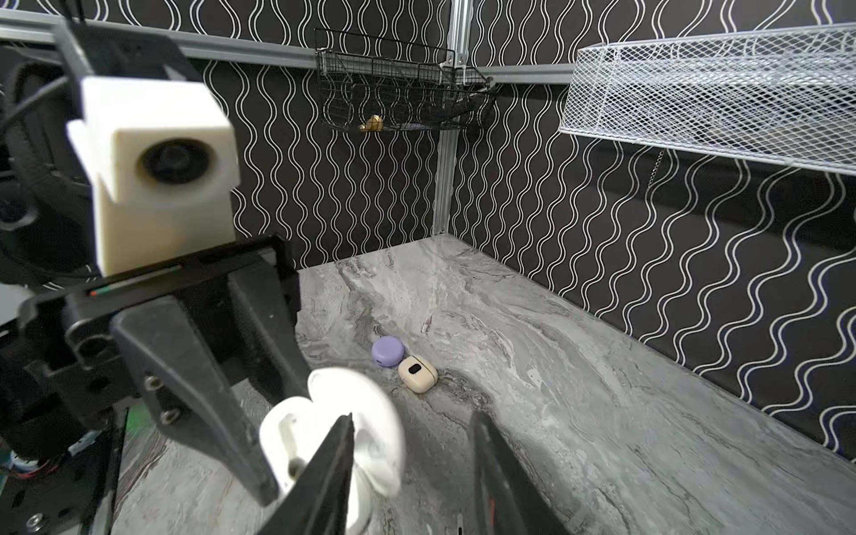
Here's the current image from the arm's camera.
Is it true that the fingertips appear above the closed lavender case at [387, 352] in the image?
No.
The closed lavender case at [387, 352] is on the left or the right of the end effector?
Left.
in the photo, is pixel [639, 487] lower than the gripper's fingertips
Yes.
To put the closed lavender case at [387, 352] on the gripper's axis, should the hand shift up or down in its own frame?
Down.
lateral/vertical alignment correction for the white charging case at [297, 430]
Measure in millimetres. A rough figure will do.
Left by 37 millimetres and down by 5 millimetres.
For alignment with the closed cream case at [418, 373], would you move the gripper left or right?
Right.
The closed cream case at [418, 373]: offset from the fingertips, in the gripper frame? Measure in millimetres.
Right by 12 millimetres, down by 228 millimetres and forward by 238 millimetres.
